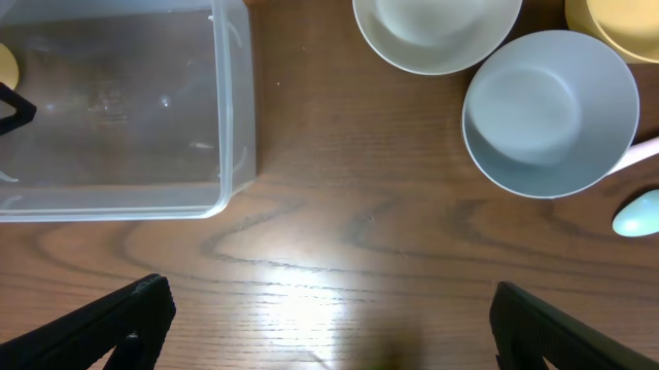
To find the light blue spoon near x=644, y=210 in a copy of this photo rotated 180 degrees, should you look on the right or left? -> left
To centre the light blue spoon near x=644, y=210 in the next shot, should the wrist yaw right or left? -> right
